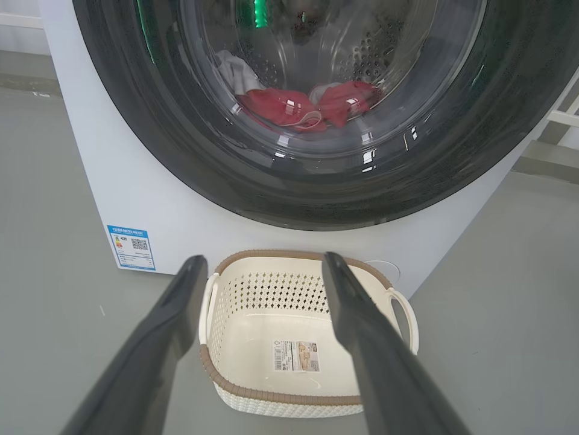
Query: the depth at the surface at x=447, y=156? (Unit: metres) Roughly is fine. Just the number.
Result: 0.38
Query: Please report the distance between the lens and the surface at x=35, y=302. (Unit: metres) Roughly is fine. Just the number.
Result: 0.46
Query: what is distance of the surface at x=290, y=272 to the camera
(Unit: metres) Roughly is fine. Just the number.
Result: 0.53
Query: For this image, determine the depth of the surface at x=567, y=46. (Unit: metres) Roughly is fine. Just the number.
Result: 0.29
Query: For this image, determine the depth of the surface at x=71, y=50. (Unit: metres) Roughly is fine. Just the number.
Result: 0.31
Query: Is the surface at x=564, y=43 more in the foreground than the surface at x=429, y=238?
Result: yes
